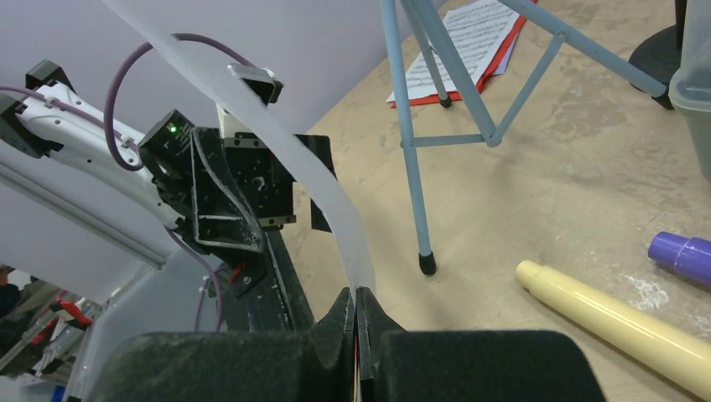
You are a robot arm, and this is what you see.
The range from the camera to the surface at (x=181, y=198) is 43.5 cm.
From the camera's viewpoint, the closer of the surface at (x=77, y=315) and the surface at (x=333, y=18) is the surface at (x=333, y=18).
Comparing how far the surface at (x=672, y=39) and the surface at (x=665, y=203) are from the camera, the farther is the surface at (x=672, y=39).
